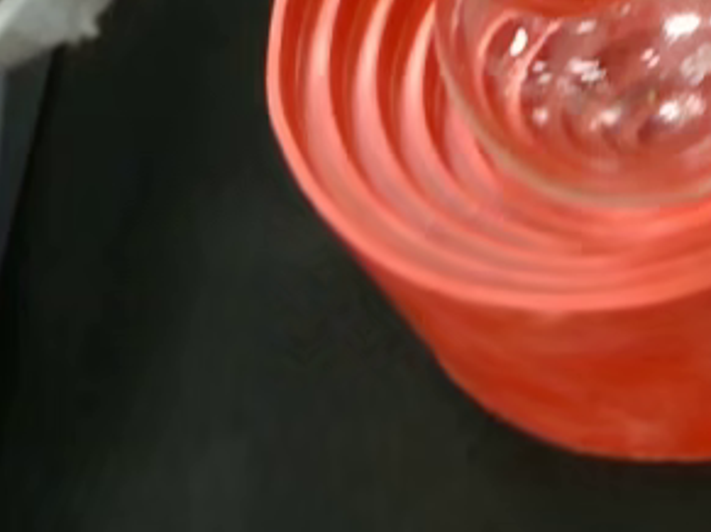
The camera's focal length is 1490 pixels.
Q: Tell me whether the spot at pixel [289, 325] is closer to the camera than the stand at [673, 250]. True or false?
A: false
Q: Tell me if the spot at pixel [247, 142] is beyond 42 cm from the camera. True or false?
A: false
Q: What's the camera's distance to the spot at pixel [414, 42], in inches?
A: I'd estimate 8.1 in.
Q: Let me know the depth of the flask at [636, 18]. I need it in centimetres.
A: That's 17.3 cm.
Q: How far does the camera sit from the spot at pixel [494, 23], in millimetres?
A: 180 mm, roughly.
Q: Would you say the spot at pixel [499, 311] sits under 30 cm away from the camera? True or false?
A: true
